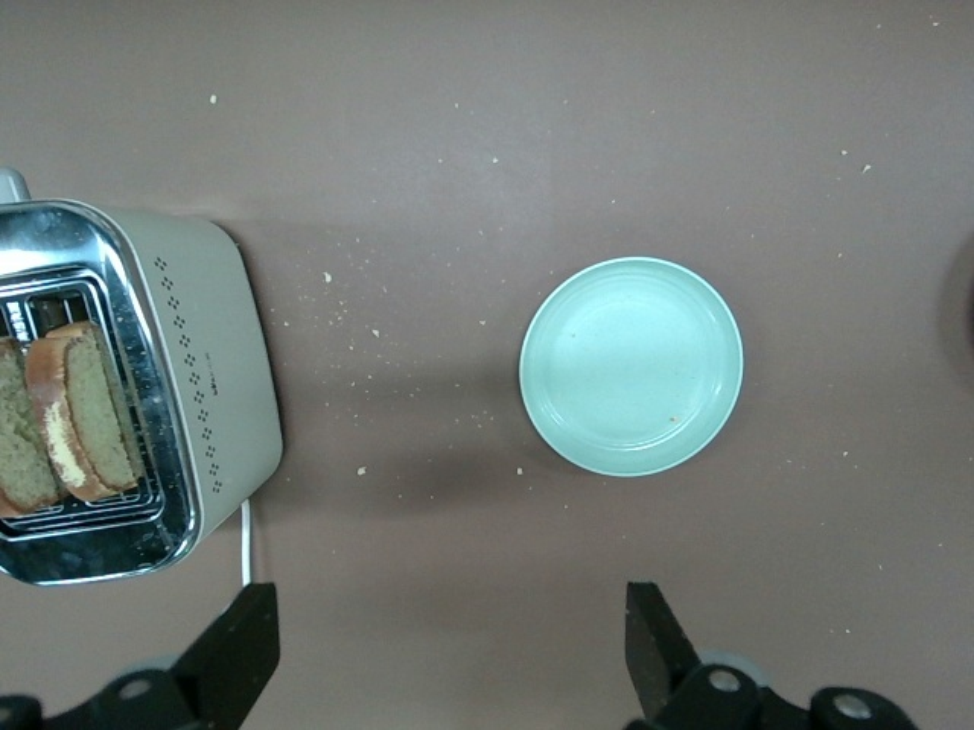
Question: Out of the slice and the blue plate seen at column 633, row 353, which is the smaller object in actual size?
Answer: slice

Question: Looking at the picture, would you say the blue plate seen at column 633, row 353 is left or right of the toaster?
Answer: right

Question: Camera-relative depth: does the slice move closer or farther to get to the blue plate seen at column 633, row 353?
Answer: farther

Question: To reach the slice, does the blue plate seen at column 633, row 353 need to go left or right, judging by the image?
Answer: left

